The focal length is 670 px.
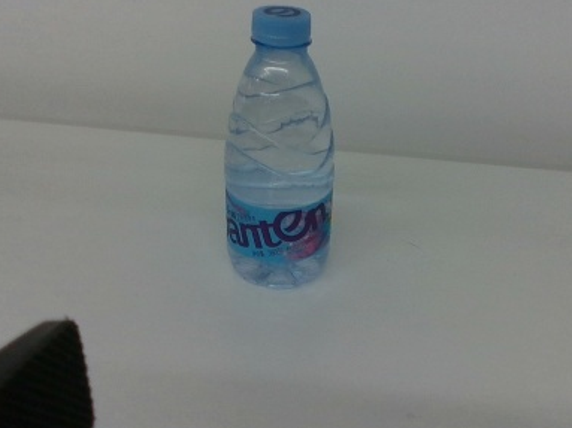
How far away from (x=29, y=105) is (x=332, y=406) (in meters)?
0.460

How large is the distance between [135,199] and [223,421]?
223 millimetres

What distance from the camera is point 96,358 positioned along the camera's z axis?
0.357 m

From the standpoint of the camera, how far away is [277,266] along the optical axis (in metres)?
0.397

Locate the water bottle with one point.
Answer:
[280, 149]

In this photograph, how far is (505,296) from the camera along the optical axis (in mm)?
419

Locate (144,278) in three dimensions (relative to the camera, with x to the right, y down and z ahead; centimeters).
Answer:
(-8.7, 3.9, 41.9)

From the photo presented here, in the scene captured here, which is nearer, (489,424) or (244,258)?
(489,424)

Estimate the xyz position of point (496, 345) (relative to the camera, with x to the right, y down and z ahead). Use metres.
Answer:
(0.119, 0.074, 0.378)

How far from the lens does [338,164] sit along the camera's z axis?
567 mm

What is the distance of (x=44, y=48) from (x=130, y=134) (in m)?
0.117

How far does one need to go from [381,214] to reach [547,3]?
0.234 meters

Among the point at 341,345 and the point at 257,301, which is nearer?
the point at 341,345

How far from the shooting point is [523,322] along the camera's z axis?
39.6 cm

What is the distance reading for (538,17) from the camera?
0.557m

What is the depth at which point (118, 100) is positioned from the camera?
640 mm

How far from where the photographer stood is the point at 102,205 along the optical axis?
49.3 cm

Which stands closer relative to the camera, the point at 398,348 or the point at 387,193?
the point at 398,348
